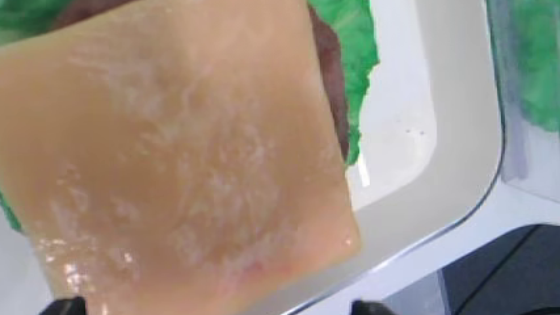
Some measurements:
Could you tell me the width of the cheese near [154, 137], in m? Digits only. 0.081
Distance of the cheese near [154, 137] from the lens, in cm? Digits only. 15.1
